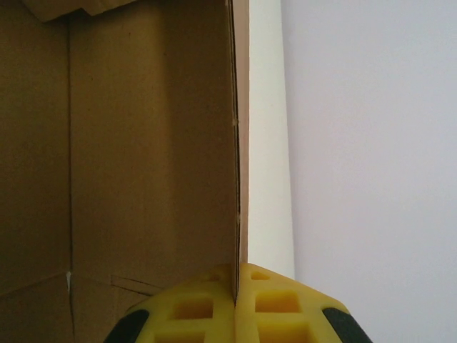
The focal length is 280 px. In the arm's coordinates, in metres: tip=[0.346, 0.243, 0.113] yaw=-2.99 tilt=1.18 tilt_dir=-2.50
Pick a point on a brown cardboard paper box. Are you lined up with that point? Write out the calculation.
Brown cardboard paper box: pixel (124, 99)
Spot straight below the gripper: (57, 244)
Offset right in the image ≈ 0.008 m
Offset up in the image ≈ 0.068 m
Image right, in the arm's axes = (cos(yaw), sin(yaw)) = (cos(-2.99), sin(-2.99)) = (-0.989, -0.151)
Image up, in the arm's axes = (-sin(yaw), cos(yaw)) = (0.151, -0.989)
Move = offset right × image right + offset up × image up = 0.008 × (-0.989, -0.151) + 0.068 × (0.151, -0.989) = (0.002, -0.068) m
Goal = tip + move = (0.346, 0.243) + (0.002, -0.068) = (0.348, 0.175) m
Length of the move = √(0.002² + (-0.068)²) = 0.068 m
Lined up (within 0.02 m)? 0.068 ≥ 0.02, so no
